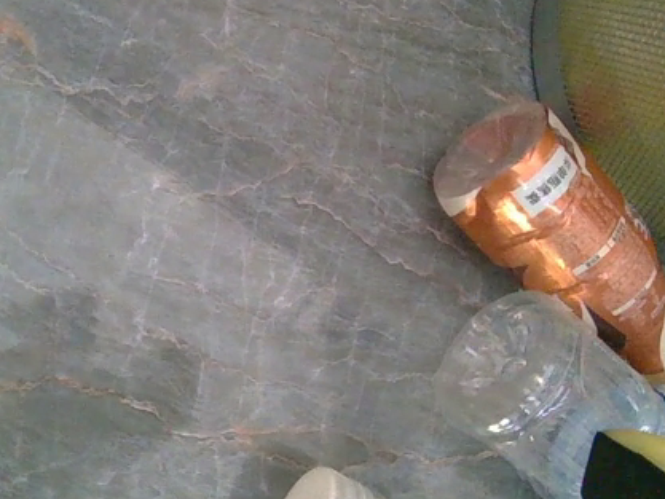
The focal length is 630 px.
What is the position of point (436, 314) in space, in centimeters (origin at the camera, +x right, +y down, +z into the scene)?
(4.6, 2.9, 28.9)

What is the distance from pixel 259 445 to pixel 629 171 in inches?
8.46

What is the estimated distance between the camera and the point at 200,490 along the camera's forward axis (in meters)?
0.238

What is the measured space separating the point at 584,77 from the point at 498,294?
0.375 feet

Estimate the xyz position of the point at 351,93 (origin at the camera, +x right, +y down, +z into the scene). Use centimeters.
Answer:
(0.8, -7.0, 28.3)

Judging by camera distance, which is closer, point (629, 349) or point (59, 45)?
point (59, 45)

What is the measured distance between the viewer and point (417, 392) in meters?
0.281

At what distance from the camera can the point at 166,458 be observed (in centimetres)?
23.4

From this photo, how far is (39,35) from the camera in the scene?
0.753 ft

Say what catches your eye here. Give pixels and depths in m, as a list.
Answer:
- orange bottle (562, 223): 0.243 m

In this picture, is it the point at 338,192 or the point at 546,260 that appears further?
the point at 338,192

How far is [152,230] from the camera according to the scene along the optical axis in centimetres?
24.0

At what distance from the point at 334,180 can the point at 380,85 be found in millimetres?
52

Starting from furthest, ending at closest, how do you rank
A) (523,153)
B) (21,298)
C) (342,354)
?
(342,354) > (523,153) > (21,298)

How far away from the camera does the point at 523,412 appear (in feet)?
0.773

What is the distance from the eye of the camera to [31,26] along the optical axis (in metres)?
0.229

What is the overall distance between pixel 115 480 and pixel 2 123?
13.9cm

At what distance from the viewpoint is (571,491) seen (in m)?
0.247
